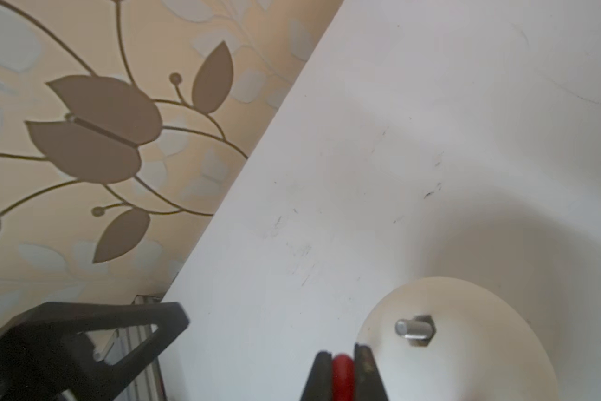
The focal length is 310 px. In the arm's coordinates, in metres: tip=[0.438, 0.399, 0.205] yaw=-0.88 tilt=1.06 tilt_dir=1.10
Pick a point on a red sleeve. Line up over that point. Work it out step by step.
Red sleeve: pixel (342, 393)
Spot straight below the gripper: (434, 366)
Offset right in the image ≈ 0.012 m (as if seen from straight overhead; perspective puts the point's pixel left of the landing spot)
Offset up in the image ≈ -0.004 m
Image right, in the arm's axes = (cos(yaw), sin(yaw)) = (cos(-0.88), sin(-0.88)) = (0.637, -0.771)
Image up, in the arm's axes = (-sin(yaw), cos(yaw)) = (0.771, 0.637)
Move = offset right × image right + offset up × image up = 0.012 × (0.637, -0.771) + (-0.004) × (0.771, 0.637) = (0.005, -0.012) m
Goal = tip + move = (0.438, 0.399) + (0.005, -0.012) = (0.443, 0.387) m
Length of the move = √(0.005² + (-0.012)²) = 0.013 m
Already lined up (within 0.02 m)? 0.013 < 0.02, so yes
